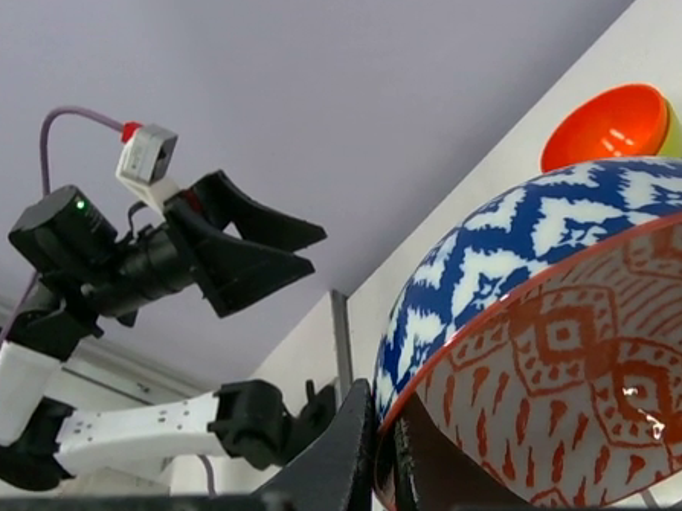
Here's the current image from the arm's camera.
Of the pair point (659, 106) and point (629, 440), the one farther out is point (659, 106).
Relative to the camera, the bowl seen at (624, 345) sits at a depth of 17 cm.
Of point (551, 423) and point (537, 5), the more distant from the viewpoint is point (537, 5).
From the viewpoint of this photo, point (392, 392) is 11 cm away.
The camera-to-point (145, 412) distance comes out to 72 cm.
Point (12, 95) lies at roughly 78 cm from the camera.
